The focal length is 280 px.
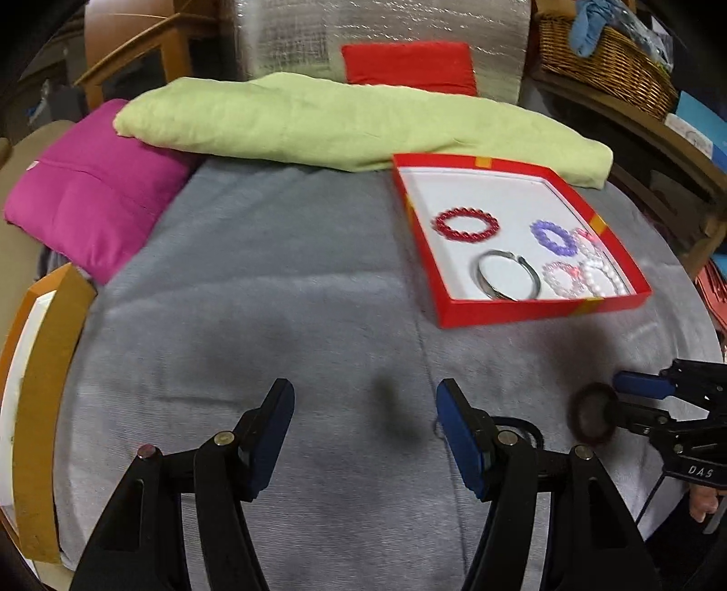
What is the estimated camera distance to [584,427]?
0.142m

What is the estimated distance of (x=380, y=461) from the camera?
0.473 ft

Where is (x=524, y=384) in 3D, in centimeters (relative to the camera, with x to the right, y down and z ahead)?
(11.3, 5.1, 16.8)

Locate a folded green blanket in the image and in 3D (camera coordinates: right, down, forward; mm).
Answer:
(341, 123), at (-29, -252, 311)

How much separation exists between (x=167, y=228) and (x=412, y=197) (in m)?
0.318

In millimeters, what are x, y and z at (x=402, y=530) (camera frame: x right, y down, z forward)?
(22, 122, 119)

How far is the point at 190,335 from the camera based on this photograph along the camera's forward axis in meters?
0.197

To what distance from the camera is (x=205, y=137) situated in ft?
0.922

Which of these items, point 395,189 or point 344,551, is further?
point 395,189

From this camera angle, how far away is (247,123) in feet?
0.927

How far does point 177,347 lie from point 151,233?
223mm

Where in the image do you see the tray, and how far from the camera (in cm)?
[500, 314], 18.6 cm

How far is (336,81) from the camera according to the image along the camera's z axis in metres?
0.675

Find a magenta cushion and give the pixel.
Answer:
[91,200]

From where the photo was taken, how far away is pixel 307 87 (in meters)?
0.406

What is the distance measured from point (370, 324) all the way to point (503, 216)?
0.695 feet

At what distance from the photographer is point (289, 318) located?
0.682 feet

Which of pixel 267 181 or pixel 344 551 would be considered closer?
pixel 344 551

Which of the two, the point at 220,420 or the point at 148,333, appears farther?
the point at 148,333

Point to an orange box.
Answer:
[50,364]

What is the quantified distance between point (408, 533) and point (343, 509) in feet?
0.132

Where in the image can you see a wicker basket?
(605, 55)
